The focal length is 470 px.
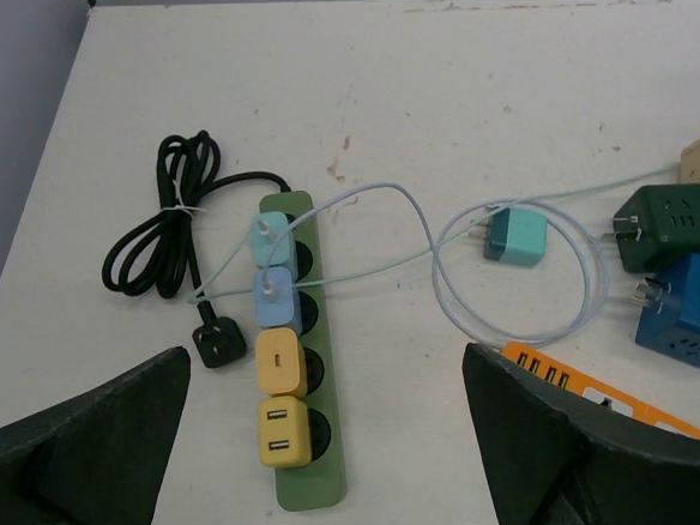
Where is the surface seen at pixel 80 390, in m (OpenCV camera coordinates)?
(-0.218, 0.103, 0.373)

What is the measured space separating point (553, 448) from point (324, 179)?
377mm

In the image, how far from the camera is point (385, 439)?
345 mm

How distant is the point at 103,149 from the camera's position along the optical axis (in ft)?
1.545

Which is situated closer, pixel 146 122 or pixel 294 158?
pixel 294 158

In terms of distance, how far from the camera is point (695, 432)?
12.09 inches

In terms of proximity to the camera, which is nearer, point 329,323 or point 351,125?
point 329,323

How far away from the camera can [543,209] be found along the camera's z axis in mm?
416

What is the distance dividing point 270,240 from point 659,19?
0.487 metres

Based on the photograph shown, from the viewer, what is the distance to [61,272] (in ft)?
1.369

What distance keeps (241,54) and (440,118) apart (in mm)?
228

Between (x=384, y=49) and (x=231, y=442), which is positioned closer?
(x=231, y=442)

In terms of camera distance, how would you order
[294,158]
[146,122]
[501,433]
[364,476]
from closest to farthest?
[501,433]
[364,476]
[294,158]
[146,122]

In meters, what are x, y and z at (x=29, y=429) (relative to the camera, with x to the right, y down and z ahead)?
(-0.058, 0.030, 0.083)

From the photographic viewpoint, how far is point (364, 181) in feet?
1.434

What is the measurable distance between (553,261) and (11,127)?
54.5 cm

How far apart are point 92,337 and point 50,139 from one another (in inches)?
8.96

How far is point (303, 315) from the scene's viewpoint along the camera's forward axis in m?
0.356

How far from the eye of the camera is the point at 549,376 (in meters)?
0.330

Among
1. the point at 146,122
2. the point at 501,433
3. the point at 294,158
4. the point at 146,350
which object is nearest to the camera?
the point at 501,433

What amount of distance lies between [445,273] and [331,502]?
0.651 ft

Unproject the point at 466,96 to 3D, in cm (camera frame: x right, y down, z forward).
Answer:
(11.7, -16.6, 47.1)

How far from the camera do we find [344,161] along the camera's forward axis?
448mm
